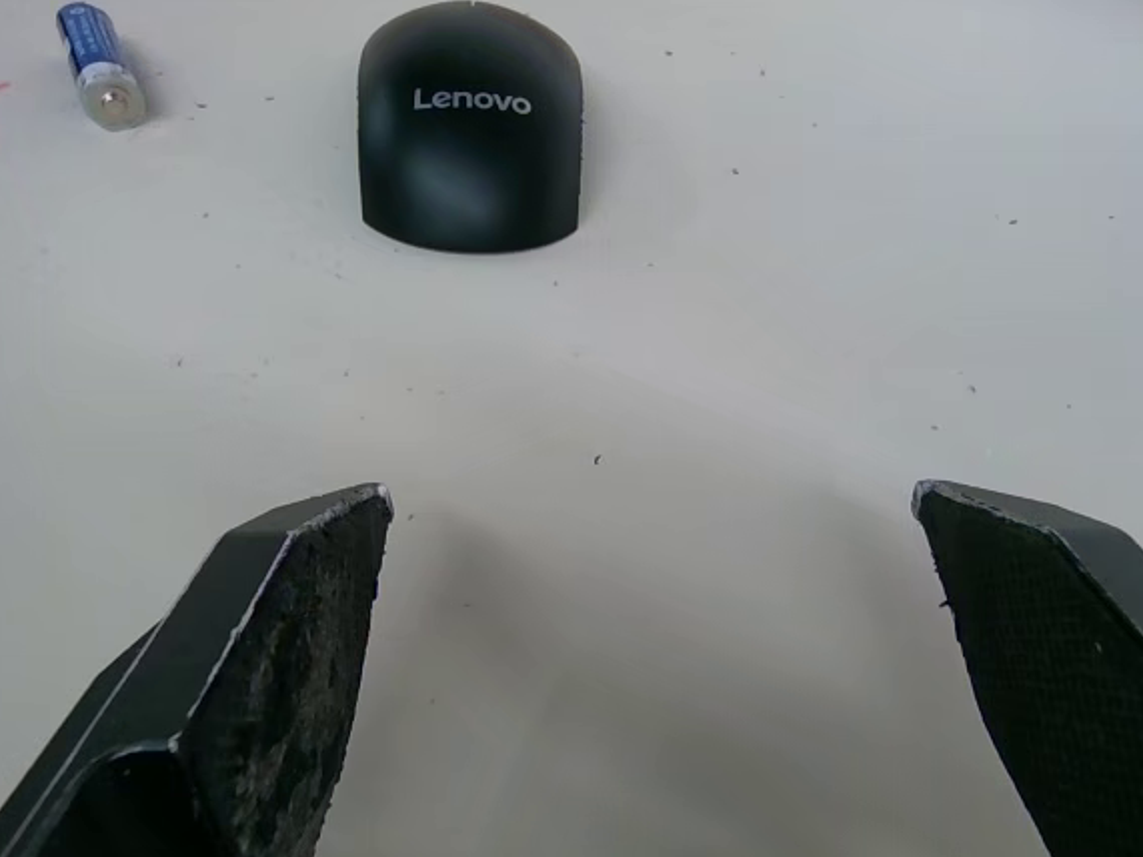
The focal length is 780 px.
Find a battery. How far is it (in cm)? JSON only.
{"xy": [113, 99], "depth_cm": 18.3}
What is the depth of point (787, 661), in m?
0.106
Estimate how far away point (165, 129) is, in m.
0.189
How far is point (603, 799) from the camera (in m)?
0.097
